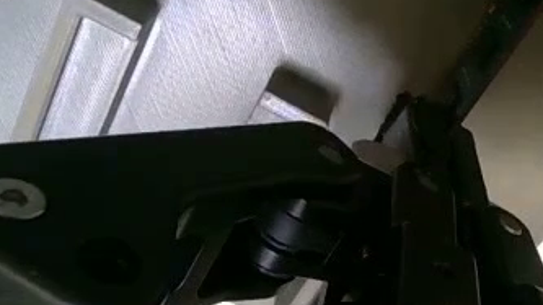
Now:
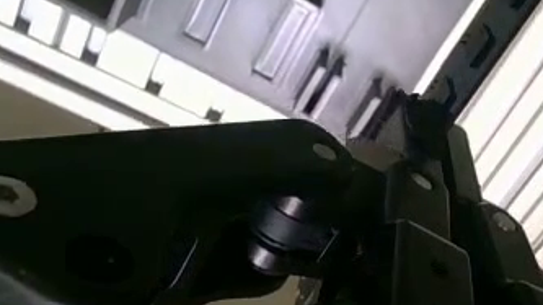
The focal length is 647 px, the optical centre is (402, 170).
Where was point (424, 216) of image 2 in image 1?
on the gripper
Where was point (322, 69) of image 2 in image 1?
hidden
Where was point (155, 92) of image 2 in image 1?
out of view
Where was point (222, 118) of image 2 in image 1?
out of view
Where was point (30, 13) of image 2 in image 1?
out of view
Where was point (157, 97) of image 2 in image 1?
hidden
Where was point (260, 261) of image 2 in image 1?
on the gripper
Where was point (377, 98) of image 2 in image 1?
out of view
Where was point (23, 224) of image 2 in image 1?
on the gripper
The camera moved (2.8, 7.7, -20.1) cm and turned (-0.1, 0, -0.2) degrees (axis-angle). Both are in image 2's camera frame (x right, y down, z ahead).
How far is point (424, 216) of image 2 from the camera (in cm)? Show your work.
Same point in image 1: it moves with the camera, so can't triangulate
Depth ≈ 10.9 cm
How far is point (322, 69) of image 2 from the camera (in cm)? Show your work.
Same point in image 1: hidden, so can't triangulate
Depth ≈ 36.1 cm
